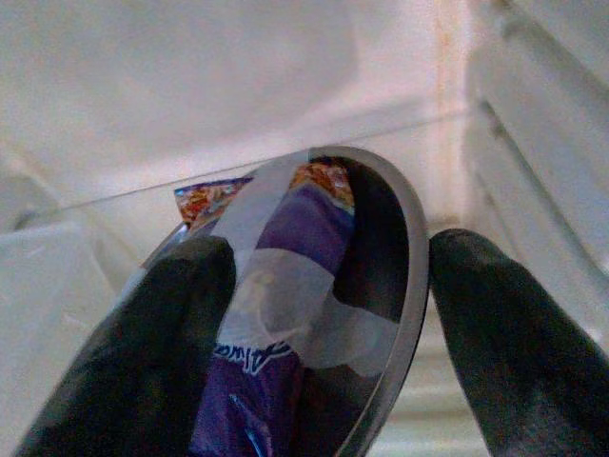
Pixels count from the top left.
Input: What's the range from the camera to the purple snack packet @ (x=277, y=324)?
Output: 0.112 meters.
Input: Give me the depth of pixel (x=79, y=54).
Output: 0.277 meters.
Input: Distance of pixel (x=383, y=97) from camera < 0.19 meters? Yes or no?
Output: No.
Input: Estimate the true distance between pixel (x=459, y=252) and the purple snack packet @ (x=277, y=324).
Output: 0.055 meters.
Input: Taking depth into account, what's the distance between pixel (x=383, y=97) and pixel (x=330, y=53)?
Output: 0.053 meters.
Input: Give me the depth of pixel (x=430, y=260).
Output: 0.099 meters.
